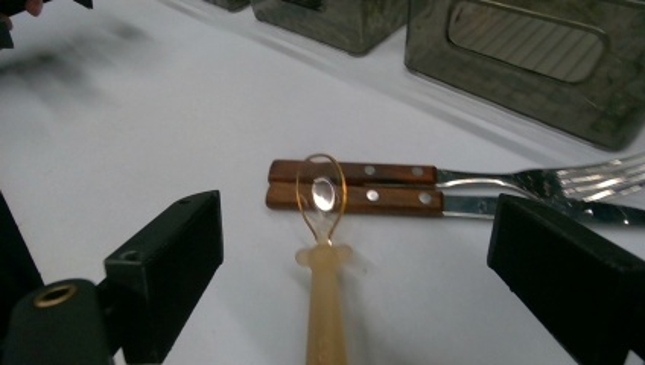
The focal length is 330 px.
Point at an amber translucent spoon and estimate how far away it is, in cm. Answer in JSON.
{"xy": [321, 189], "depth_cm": 18.6}
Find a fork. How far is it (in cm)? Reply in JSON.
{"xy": [610, 178], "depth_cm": 17.0}
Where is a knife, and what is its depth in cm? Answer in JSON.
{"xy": [416, 201], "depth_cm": 17.4}
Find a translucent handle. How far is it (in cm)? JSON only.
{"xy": [323, 257], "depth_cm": 16.3}
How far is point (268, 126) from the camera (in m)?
0.24
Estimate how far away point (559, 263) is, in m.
0.07
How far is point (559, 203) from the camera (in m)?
0.17
